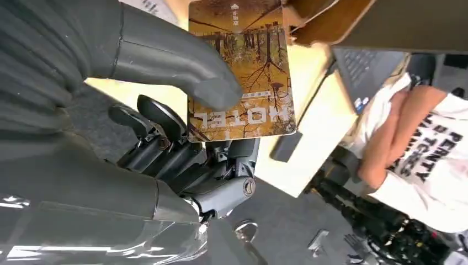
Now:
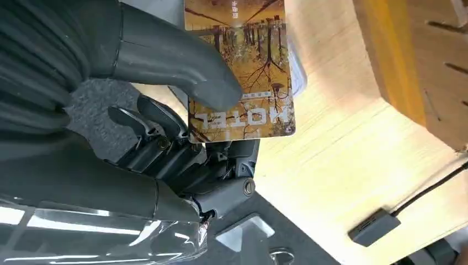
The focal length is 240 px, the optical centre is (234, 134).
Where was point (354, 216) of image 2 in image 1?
[269, 140]
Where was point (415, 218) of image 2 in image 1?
[315, 130]
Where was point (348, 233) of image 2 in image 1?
[270, 155]
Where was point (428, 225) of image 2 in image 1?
[326, 134]
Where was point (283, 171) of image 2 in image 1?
hidden
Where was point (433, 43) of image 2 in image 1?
out of view
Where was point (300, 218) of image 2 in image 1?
hidden
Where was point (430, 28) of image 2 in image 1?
out of view
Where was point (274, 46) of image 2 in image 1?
moved
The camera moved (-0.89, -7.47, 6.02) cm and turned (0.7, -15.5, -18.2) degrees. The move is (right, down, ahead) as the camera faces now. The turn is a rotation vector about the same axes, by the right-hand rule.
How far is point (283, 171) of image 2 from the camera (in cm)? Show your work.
In image 1: hidden, so can't triangulate
Depth by eye ≈ 28.1 cm
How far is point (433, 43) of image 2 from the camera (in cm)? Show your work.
In image 1: out of view, so can't triangulate
Depth by eye ≈ 14.0 cm
